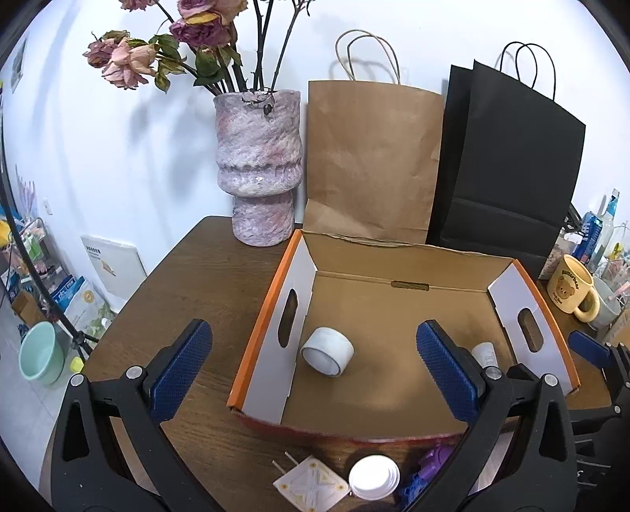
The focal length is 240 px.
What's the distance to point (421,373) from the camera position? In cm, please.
around 21 cm

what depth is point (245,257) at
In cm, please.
around 36 cm

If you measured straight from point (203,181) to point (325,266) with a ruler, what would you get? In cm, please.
around 32 cm

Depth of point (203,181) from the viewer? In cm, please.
around 45 cm

